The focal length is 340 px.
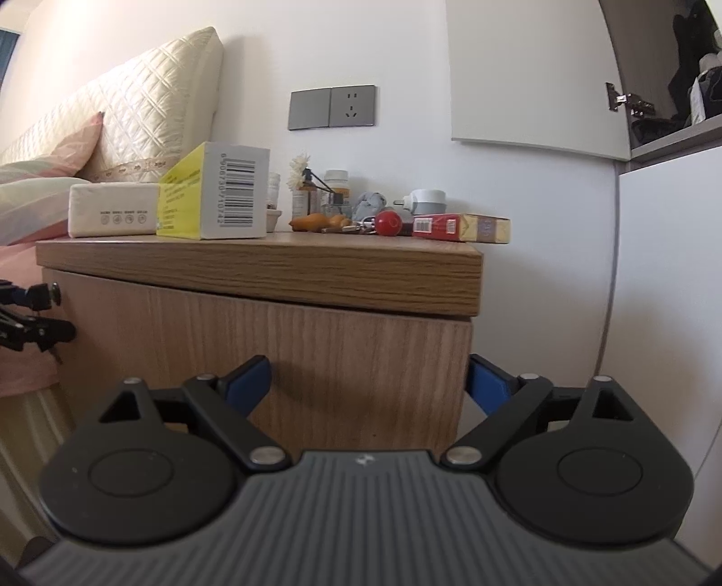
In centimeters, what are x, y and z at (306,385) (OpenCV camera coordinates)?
(-2.8, 5.0, 14.9)

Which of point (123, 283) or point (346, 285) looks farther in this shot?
point (123, 283)

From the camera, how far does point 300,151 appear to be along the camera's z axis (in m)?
0.603

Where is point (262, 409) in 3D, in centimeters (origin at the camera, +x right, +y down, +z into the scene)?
(-5.4, 6.8, 15.9)

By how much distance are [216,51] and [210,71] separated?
0.063m

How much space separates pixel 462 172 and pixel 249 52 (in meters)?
0.539

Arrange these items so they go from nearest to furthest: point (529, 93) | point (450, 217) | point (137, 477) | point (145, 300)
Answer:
point (137, 477) < point (145, 300) < point (450, 217) < point (529, 93)

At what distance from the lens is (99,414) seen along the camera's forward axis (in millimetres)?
60

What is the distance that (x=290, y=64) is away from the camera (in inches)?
22.86

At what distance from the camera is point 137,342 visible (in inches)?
7.08

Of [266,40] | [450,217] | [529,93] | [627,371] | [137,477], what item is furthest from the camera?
[266,40]

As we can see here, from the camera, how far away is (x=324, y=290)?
0.449 feet

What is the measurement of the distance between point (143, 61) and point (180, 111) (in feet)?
0.770

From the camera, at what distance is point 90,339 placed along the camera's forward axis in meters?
0.200

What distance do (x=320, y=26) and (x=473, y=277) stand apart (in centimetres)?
69.9

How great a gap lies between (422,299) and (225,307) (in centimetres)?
9.4

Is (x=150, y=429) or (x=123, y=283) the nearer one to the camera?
(x=150, y=429)

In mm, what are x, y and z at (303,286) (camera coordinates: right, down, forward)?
(-26, 3, 139)

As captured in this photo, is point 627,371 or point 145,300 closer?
point 145,300

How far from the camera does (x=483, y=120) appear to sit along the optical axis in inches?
19.84

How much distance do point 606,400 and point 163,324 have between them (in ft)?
0.693

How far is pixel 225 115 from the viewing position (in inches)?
24.62

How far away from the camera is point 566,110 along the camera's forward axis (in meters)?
0.460
